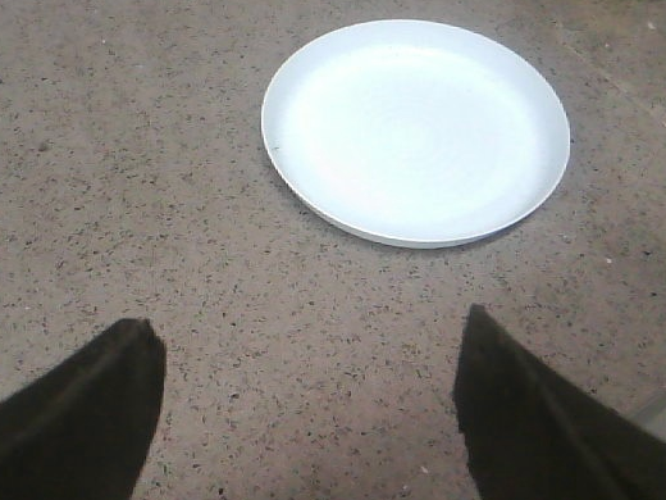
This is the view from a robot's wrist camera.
Measured in 3D, the distance from pixel (665, 481) to pixel (352, 395) is 0.23 meters.
The camera depth at pixel (596, 63) is 0.44 meters.
The actual distance between pixel (132, 164) and pixel (186, 54) is close to 0.10 meters.
From the camera's viewpoint, the closer of pixel (336, 364) and pixel (665, 481) is pixel (665, 481).
The segment joining pixel (336, 364) and pixel (105, 483) has a length of 0.22 meters.
